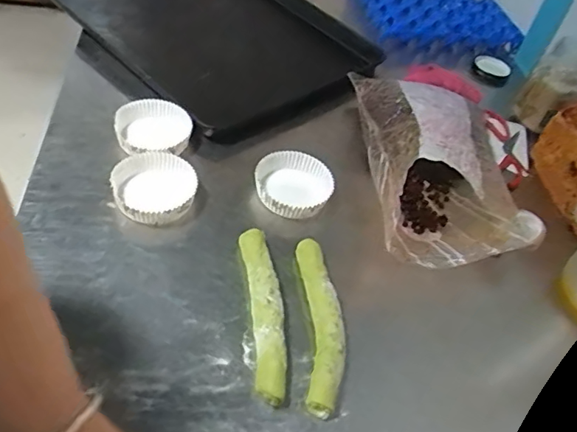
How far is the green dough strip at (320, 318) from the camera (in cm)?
53.9
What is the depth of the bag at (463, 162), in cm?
69.6
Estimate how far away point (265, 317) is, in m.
0.529
